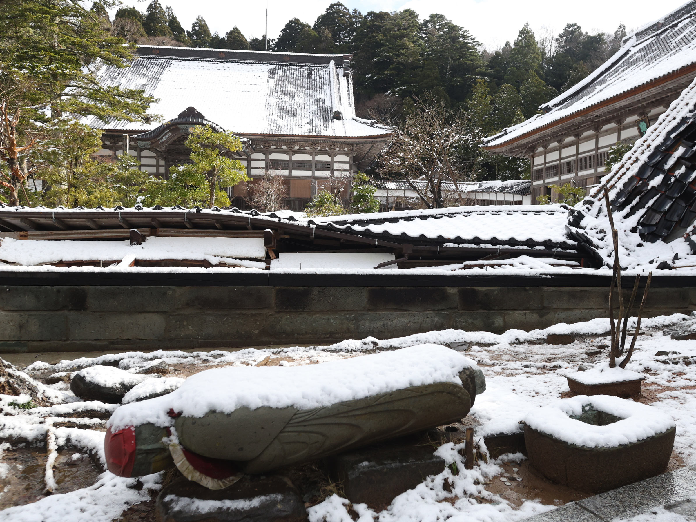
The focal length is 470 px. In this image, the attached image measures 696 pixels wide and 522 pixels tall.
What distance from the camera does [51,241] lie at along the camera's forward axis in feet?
23.8

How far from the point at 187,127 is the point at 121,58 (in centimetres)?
371

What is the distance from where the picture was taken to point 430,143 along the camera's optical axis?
21331 mm

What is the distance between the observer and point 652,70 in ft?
44.1

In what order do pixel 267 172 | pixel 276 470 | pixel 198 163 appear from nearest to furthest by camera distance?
1. pixel 276 470
2. pixel 198 163
3. pixel 267 172

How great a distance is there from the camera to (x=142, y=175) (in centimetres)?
1554

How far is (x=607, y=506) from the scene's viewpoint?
2229 millimetres

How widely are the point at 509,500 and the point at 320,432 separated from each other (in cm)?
110

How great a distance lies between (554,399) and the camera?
348 centimetres

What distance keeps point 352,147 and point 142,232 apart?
1624 centimetres

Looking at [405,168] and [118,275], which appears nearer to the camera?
[118,275]

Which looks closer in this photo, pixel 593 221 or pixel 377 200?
pixel 593 221

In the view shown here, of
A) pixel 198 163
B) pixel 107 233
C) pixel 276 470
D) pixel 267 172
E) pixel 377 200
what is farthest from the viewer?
pixel 267 172

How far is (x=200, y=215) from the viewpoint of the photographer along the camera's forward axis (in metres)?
6.85

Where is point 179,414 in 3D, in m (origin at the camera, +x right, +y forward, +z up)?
(-0.79, 2.24, -0.72)

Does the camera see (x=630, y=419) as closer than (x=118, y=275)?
Yes

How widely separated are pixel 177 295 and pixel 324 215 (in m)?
10.7

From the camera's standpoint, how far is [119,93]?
585 inches

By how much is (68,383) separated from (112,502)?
2266 mm

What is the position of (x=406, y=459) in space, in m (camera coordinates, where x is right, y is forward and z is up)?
(0.33, 2.59, -1.10)

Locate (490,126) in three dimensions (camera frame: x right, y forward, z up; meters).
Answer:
(9.06, 29.26, 8.59)

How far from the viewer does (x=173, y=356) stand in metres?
5.26

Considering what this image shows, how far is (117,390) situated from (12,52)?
39.6ft
